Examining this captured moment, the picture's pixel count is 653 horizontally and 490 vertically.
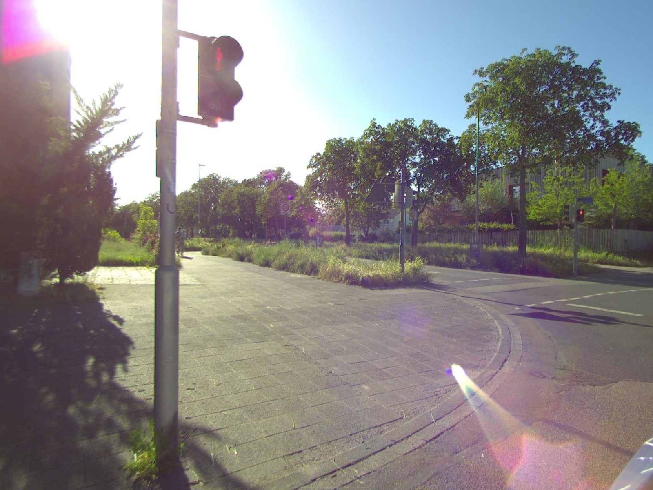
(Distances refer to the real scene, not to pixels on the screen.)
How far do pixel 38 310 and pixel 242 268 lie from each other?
8.55m

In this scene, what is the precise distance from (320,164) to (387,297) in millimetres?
25747

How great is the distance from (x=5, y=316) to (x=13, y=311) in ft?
1.38

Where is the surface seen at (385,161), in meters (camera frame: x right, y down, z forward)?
(3.82, -5.22, 26.30)

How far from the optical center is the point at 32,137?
28.4ft

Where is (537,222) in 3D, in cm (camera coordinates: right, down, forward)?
(1778, -180, 3385)

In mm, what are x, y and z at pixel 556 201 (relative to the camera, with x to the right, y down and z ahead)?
(16621, -3043, 29033)

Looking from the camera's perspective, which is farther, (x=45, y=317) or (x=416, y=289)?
(x=416, y=289)

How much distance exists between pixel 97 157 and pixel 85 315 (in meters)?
3.61

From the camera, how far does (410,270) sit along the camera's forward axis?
1278 centimetres

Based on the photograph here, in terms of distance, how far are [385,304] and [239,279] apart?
513 cm

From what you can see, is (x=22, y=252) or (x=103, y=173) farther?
(x=103, y=173)

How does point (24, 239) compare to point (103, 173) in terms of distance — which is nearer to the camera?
point (24, 239)

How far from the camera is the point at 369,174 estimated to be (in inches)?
1363

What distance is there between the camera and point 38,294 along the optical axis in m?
7.68

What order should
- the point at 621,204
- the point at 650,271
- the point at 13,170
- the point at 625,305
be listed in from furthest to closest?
the point at 621,204
the point at 650,271
the point at 625,305
the point at 13,170

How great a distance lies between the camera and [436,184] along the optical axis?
28885 millimetres

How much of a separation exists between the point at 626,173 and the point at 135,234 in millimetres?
32545

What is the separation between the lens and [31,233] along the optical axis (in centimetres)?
862

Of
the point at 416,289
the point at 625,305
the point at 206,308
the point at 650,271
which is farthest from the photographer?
the point at 650,271

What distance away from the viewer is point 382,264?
13.6m

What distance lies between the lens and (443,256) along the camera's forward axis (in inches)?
867

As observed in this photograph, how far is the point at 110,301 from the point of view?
25.1 feet
